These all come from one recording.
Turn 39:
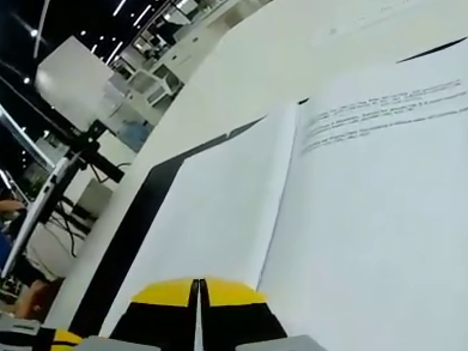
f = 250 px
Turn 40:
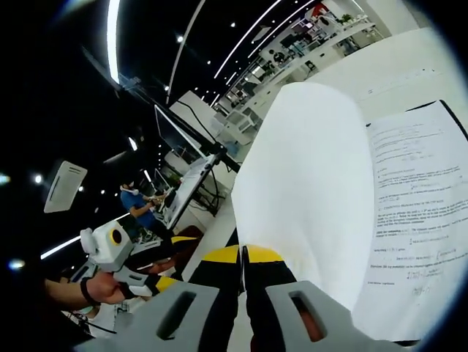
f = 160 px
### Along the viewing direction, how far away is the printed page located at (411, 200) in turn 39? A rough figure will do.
106mm

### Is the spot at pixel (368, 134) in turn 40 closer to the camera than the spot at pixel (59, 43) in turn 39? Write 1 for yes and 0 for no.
1

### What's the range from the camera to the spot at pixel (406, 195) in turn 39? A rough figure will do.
110mm

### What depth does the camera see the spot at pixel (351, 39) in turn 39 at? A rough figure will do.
252mm

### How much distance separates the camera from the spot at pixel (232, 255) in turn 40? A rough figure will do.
94mm

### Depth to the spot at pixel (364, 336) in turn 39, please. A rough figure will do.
82mm

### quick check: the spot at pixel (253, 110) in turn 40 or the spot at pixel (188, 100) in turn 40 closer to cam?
the spot at pixel (253, 110) in turn 40

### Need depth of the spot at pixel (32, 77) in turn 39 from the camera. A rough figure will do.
3437mm

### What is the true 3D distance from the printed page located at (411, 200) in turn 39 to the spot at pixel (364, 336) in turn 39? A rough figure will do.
69mm

